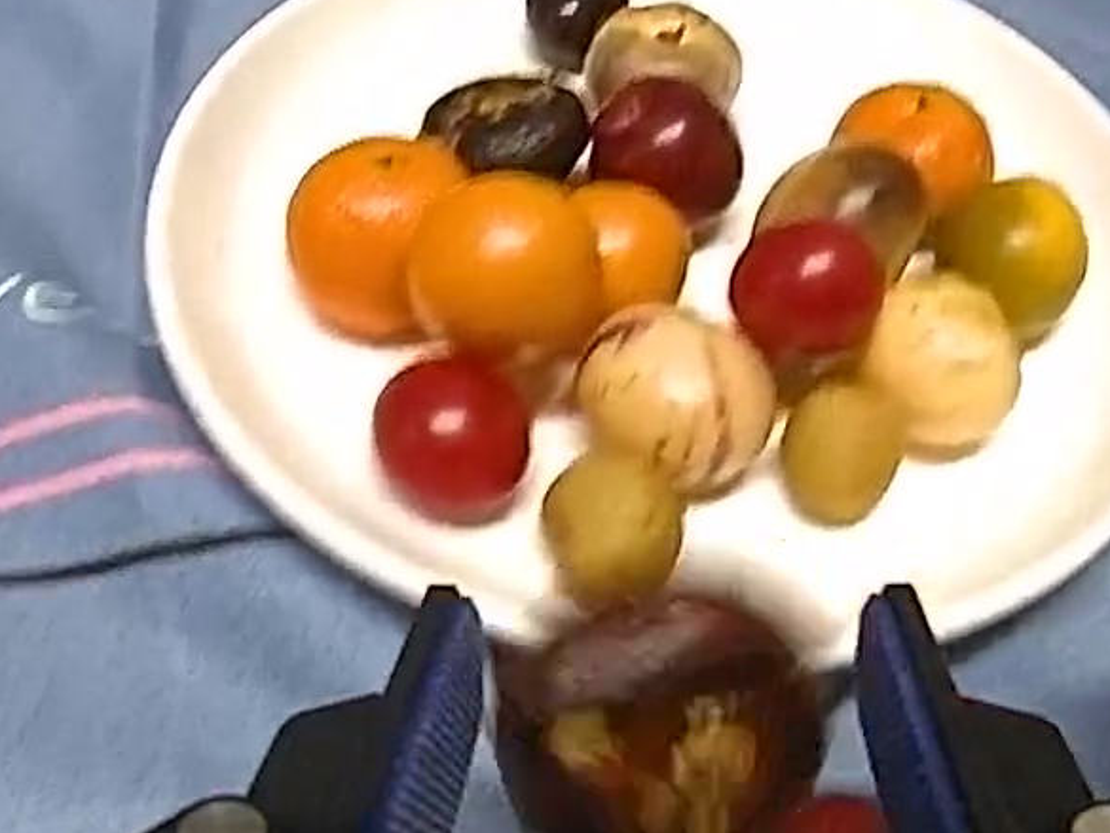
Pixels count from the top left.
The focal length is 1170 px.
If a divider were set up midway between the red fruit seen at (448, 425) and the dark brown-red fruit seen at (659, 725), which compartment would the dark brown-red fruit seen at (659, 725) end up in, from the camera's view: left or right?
right
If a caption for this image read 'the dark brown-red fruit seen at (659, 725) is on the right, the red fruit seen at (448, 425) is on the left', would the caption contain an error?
no
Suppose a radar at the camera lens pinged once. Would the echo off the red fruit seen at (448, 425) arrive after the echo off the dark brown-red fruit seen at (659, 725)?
yes
